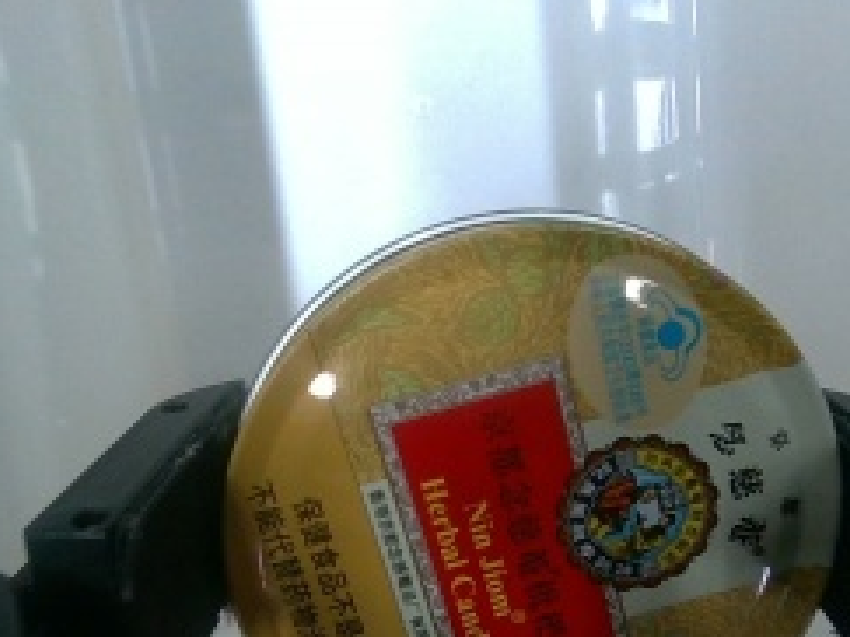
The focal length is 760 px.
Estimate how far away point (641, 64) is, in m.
0.210
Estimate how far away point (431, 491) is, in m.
0.076
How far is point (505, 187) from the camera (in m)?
0.214
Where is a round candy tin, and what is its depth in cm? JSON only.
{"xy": [533, 495], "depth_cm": 7.7}
